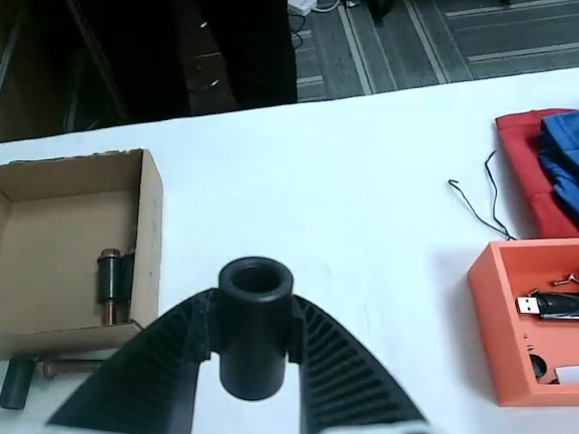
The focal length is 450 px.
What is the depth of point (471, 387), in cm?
31.2
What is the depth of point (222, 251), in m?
0.38
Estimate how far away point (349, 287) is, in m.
0.35
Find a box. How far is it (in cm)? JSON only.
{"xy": [36, 221], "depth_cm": 41.2}
